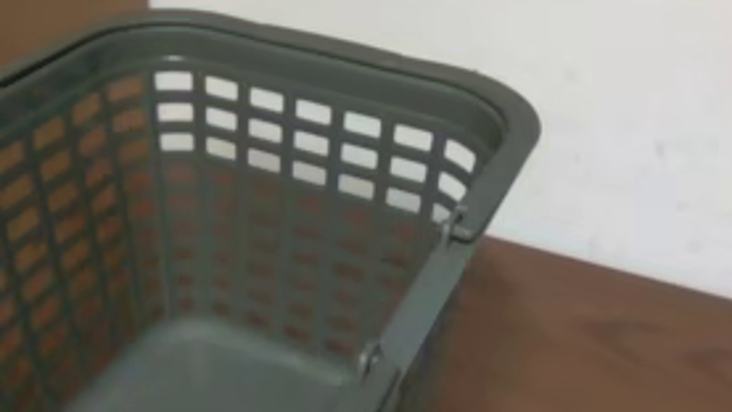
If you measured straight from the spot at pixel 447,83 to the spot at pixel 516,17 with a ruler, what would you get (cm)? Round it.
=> 28 cm
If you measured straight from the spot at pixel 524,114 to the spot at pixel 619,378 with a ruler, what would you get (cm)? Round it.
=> 32 cm
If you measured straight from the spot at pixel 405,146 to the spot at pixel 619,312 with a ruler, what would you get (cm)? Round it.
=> 34 cm
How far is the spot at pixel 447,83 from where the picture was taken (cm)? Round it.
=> 52 cm
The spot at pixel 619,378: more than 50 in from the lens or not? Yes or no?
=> No
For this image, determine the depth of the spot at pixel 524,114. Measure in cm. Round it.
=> 48 cm
